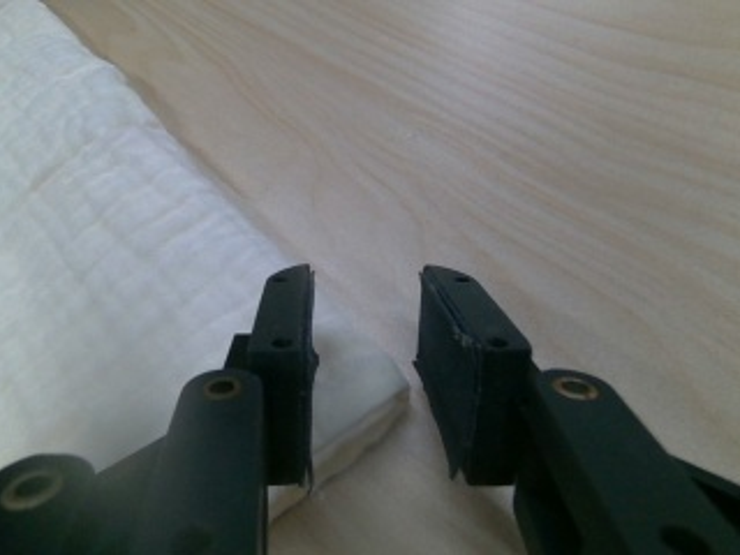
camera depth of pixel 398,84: 17.1 centimetres
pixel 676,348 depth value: 11.6 centimetres
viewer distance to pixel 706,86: 15.4 centimetres
